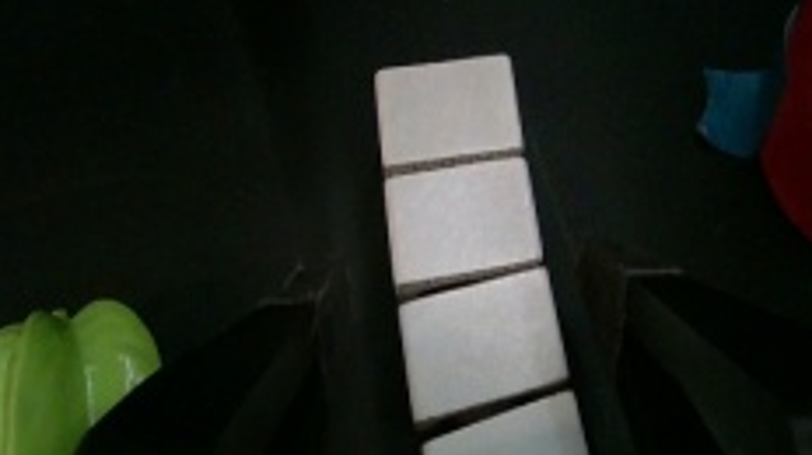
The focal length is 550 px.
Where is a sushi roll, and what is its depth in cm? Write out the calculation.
Location: (477, 309)
Endpoints: (400, 324), (551, 294)
Apparent size = √((551 − 400)² + (324 − 294)²) = 154 px
Physical size ≈ 3.6 cm
Distance from the camera = focal length × physical size / apparent size = 550 × 3.6 / 154 = 12.9 cm
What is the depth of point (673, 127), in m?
0.179
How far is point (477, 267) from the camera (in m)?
0.130
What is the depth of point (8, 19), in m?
0.184
